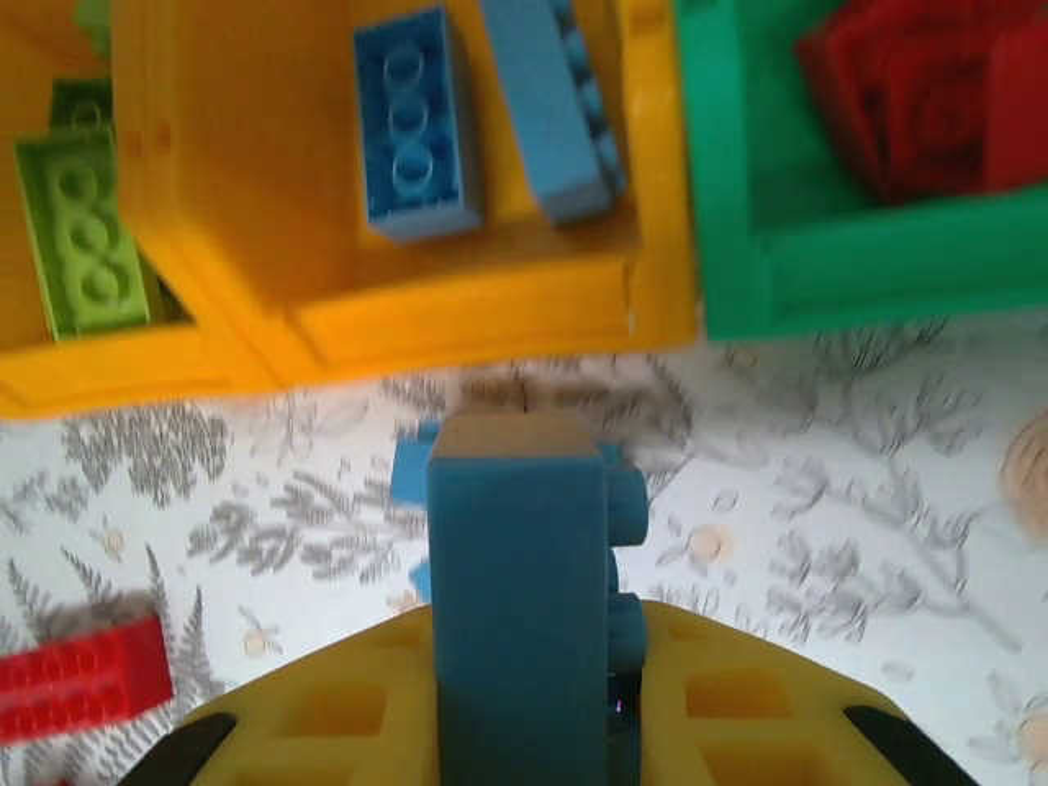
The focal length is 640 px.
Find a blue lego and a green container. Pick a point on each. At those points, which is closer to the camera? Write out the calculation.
Blue lego: at (565, 140), depth ~ 16.7 cm
Green container: at (803, 254), depth ~ 13.7 cm
Compare the depths: 13.7 < 16.7
Answer: green container
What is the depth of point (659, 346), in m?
0.161
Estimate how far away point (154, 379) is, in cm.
19.8
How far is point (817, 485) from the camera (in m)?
0.177
